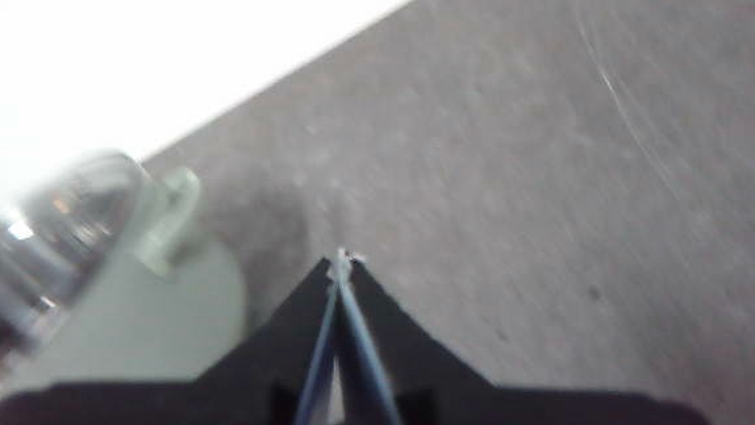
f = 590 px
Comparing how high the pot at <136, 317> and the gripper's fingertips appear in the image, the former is lower.
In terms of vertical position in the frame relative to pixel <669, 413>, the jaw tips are further up.
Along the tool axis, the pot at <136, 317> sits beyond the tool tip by 165 millimeters.
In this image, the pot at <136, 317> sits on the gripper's left.
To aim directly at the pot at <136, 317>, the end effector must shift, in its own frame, down.
